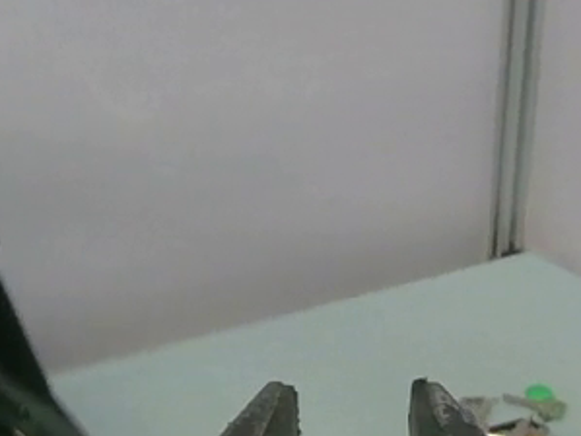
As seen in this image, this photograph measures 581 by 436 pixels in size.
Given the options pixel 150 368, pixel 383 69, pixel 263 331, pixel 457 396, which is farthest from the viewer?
pixel 383 69

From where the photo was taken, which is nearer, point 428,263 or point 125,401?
point 125,401

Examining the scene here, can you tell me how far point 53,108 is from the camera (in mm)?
752

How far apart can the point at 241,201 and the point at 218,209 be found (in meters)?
0.025

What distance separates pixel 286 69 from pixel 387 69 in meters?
0.114

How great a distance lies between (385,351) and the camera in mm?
764

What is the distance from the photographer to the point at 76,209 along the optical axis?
0.788 metres

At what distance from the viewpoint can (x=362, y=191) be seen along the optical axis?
911 millimetres

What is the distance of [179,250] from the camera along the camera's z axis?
845mm

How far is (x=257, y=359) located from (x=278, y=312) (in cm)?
15.9

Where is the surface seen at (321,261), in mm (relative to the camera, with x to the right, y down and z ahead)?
(35, 49, 918)

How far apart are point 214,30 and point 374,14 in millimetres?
167

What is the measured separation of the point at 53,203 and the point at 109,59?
0.138 meters

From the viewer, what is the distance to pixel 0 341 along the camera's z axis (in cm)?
24.6

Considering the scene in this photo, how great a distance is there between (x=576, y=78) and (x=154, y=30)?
42.5 cm

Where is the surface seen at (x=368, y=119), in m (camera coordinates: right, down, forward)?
(0.083, -0.101, 0.886)

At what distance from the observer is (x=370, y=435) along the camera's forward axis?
646 mm

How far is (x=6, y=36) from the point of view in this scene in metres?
0.719

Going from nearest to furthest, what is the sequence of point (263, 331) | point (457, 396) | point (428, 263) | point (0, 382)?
point (0, 382)
point (457, 396)
point (263, 331)
point (428, 263)

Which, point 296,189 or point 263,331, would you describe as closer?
point 263,331

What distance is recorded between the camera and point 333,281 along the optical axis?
93.4cm

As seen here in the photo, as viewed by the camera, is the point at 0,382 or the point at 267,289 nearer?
the point at 0,382

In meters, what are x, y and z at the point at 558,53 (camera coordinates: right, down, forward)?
(0.283, -0.172, 0.879)
